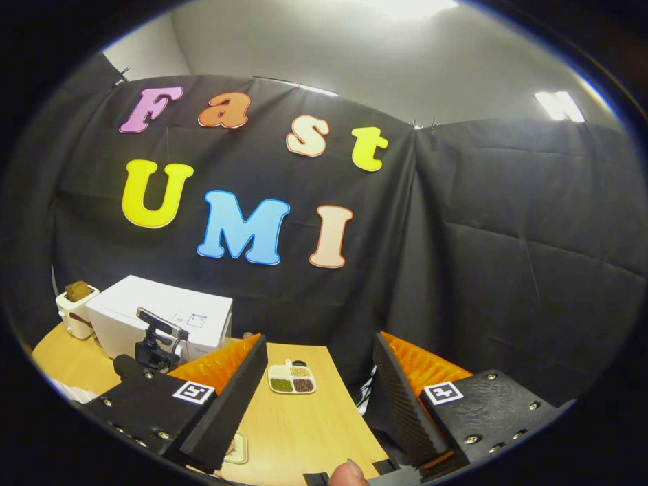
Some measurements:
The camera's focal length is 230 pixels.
viewer distance to the point at (191, 248) (m): 0.758
viewer distance to the point at (138, 298) (m): 0.464
viewer distance to the microwave at (170, 310) (m): 0.478
viewer distance to the point at (497, 240) (m): 0.615
viewer distance to the point at (450, 223) (m): 0.794
